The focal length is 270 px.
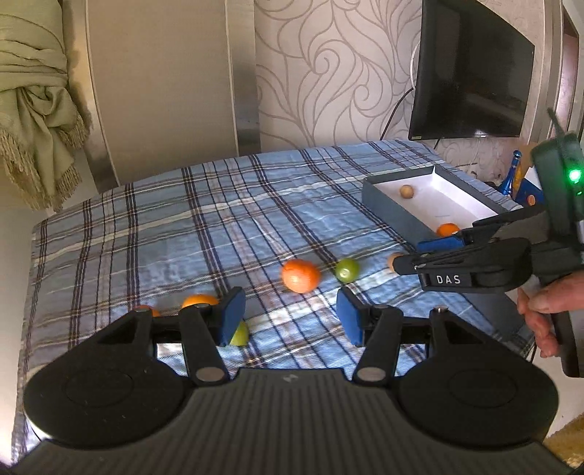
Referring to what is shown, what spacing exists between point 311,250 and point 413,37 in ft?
2.483

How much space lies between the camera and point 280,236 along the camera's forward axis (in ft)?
1.174

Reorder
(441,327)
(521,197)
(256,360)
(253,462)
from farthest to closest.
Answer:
(521,197), (256,360), (441,327), (253,462)

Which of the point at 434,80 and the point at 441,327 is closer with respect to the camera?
the point at 441,327

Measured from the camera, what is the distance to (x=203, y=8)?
15.03 inches

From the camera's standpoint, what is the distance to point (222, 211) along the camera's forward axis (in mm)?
406

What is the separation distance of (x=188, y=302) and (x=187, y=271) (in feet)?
0.246

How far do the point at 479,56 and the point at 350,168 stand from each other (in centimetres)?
73.1

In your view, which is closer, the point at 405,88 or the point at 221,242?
the point at 221,242

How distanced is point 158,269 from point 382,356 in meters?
0.306

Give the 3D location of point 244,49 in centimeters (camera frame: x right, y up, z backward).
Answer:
(-9.5, 36.1, -45.6)

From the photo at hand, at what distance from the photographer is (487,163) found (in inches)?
44.63

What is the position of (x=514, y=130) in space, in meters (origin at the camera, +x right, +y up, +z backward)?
(1.134, 0.500, -0.969)

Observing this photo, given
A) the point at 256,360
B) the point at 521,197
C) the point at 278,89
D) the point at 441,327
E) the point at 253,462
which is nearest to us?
the point at 253,462

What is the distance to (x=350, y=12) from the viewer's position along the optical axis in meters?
0.525

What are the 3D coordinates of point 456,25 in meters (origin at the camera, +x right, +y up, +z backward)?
(0.500, 0.619, -0.537)

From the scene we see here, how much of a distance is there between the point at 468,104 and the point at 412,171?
616 mm

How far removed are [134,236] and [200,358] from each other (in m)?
0.360

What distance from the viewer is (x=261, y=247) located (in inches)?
13.41

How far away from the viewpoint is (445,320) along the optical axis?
3.19 inches

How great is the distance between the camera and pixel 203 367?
6.2cm

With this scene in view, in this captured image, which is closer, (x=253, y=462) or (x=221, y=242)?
(x=253, y=462)

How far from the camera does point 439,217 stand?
0.383 m
